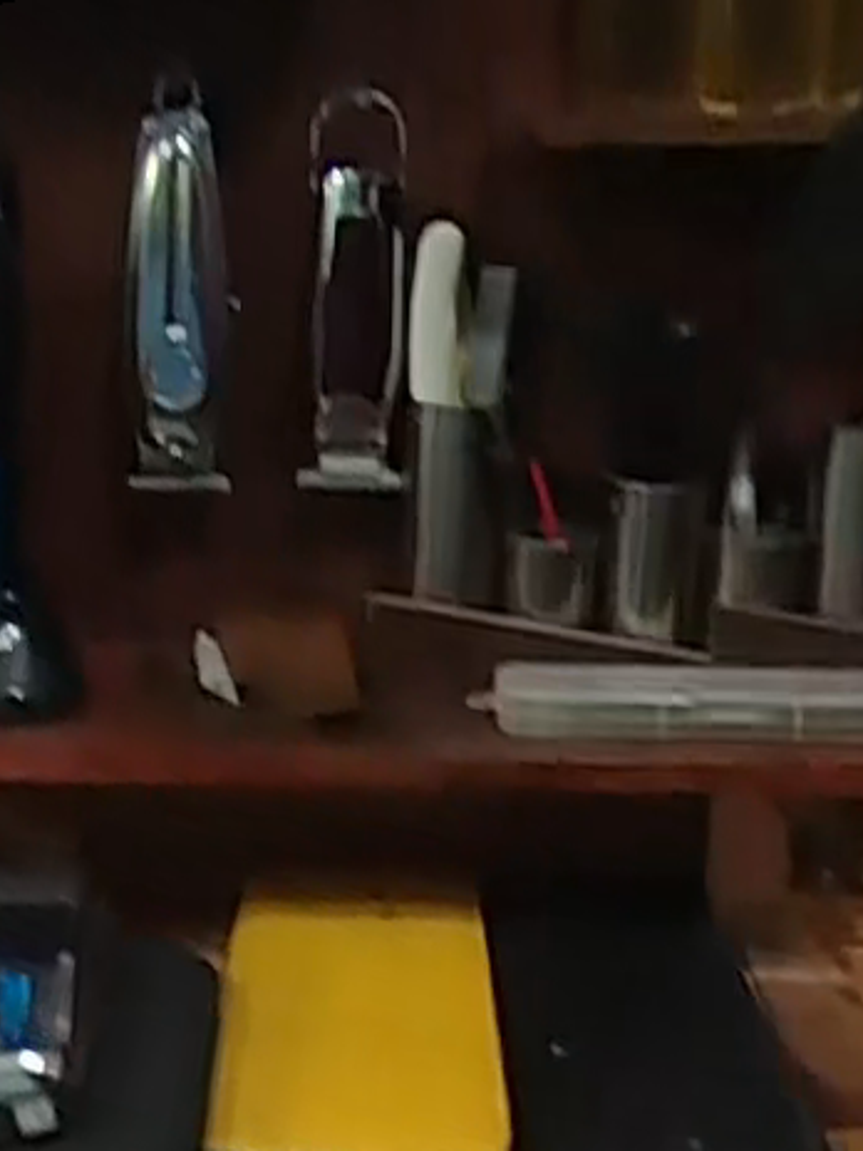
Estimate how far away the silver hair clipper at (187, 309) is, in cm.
62.9
